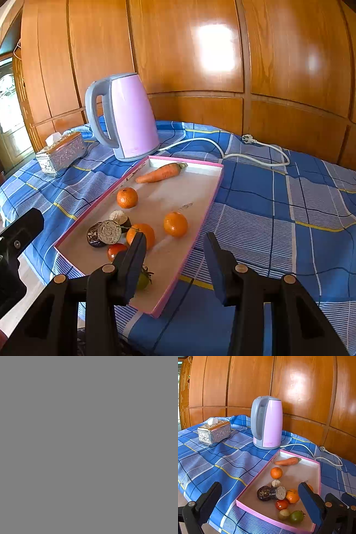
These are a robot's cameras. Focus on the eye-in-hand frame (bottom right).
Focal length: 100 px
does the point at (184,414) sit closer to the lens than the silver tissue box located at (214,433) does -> no
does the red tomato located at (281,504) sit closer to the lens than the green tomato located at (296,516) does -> no
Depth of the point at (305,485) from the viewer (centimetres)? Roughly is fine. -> 10
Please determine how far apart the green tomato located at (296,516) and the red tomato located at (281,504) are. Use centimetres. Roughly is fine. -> 5
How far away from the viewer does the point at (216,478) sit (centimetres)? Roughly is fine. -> 27
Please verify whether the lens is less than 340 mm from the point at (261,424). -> no
